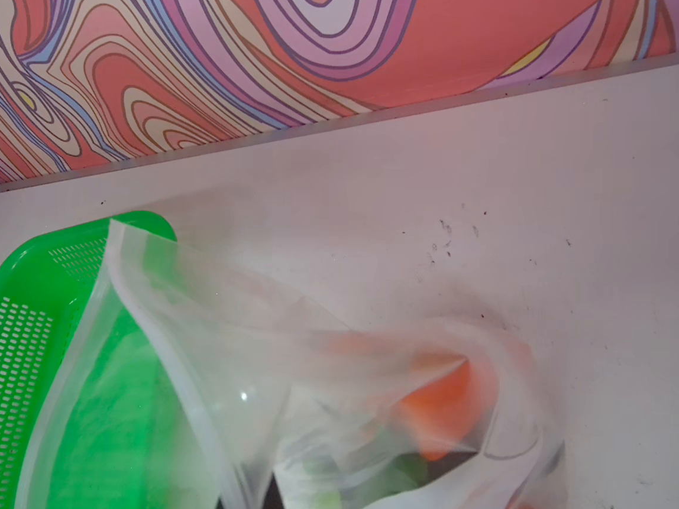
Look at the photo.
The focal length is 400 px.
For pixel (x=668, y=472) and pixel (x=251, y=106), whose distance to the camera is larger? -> Pixel (x=251, y=106)
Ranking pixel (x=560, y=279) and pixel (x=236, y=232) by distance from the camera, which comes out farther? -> Pixel (x=236, y=232)
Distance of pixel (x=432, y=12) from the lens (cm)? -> 46.7 cm
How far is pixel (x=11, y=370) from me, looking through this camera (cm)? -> 40.3 cm
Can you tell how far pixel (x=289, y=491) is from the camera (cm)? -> 24.4 cm
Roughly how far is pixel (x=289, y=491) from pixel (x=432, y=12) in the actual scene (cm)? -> 46.1 cm
